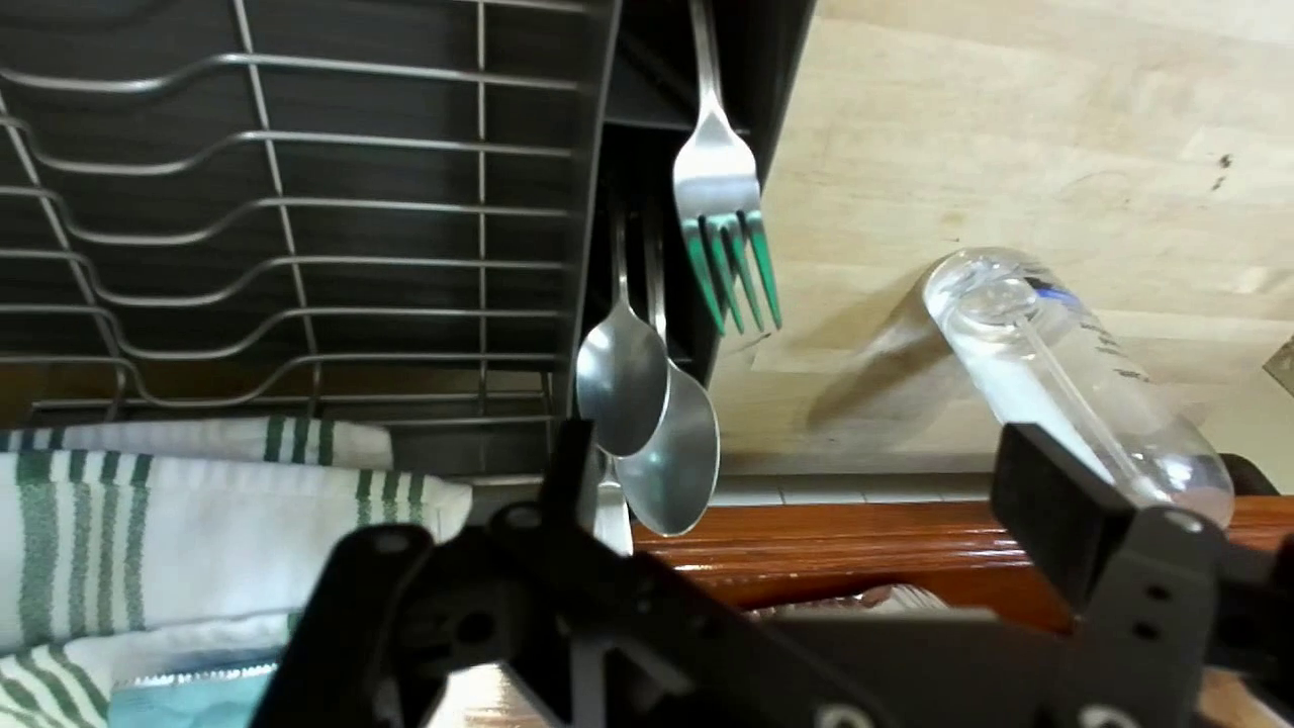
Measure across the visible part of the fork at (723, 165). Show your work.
True size ≈ 2.5 cm
Edge pixels: (673, 174), (754, 161)
Size in the image = √((754 - 673)² + (174 - 161)²) = 82 px
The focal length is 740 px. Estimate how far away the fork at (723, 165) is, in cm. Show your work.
Depth = focal length · true size / size in the image = 740 · 2.5 / 82 = 22.6 cm
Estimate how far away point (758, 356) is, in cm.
50.3
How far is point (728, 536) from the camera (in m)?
0.397
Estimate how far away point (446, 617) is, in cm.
11.0
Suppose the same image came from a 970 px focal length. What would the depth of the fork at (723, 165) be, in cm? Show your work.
Depth = focal length · true size / size in the image = 970 · 2.5 / 82 = 29.6 cm
